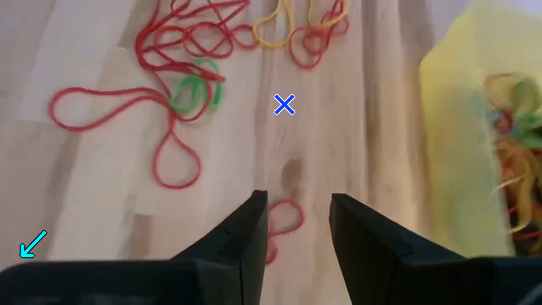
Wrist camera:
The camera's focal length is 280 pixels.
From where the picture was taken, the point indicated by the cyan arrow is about 16.6 cm away.
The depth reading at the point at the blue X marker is 23.4 cm.
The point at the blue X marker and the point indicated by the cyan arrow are 20.4 cm apart.
